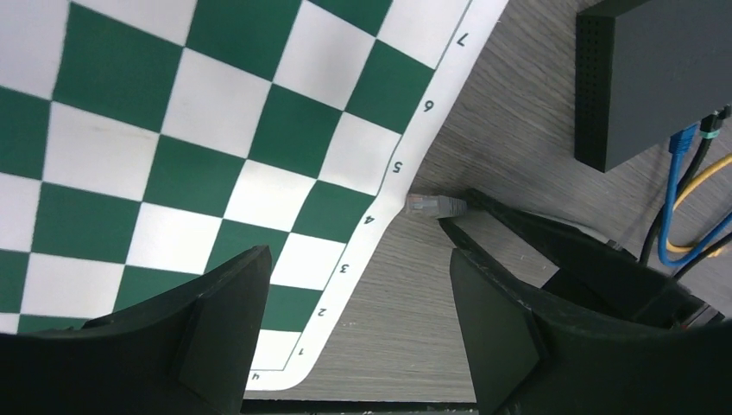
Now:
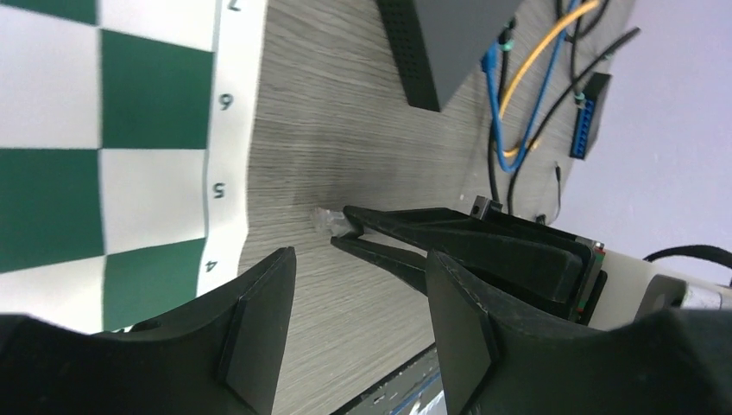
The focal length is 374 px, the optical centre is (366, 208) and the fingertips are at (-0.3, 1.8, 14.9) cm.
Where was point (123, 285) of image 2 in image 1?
[315, 204]
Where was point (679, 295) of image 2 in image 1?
out of view
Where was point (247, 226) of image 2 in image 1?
[403, 203]
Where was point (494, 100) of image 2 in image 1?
[672, 185]
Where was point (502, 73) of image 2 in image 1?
[694, 160]
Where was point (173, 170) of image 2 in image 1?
[375, 141]
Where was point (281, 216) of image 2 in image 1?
[430, 205]
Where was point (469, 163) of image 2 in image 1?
[621, 239]
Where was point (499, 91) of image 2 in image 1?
[683, 178]
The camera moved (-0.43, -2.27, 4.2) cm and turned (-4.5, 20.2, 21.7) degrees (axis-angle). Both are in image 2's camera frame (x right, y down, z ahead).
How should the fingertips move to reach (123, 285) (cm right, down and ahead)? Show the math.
Same point in image 1: (315, 204)
Lens distortion: small
Without the rotation = (315, 204) rotated by (4.5, -20.2, -21.7) degrees = (167, 221)
Parallax in y = 221 - 285 = -64 px
Pixels from centre = 221 - 208 = 13 px
Depth = (focal length · move down - pixels from centre · move ahead) / parallax = (374 · (-2.27) - 13 · 4.2) / (-64) = (-848.98 - 54.6) / (-64) = -903.58 / (-64) = 14.1 cm
Right of the camera = (x - centre x) · depth / focal length = (123 - 366) · 14.1 / 374 = -9.2 cm
Down from the camera = (y - centre y) · depth / focal length = (285 - 208) · 14.1 / 374 = 2.9 cm
From the fingertips = (right, down, depth) - fingertips = (-9.2, 2.9, 14.1) - (-0.3, 1.8, 14.9) = (-8.9, 1.1, -0.8) cm
If I closed now, would that point be between the fingertips? no
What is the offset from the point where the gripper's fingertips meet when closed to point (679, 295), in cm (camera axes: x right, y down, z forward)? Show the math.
Same point in image 1: out of view, so can't triangulate
Estimated depth ≈ 14.6 cm
Right of the camera ≈ 12.4 cm
Down from the camera ≈ 3.4 cm
From the fingertips = (right, down, depth) - fingertips = (12.4, 3.4, 14.6) - (-0.3, 1.8, 14.9) = (12.7, 1.6, -0.3) cm
If I closed now, would that point be between the fingertips? no
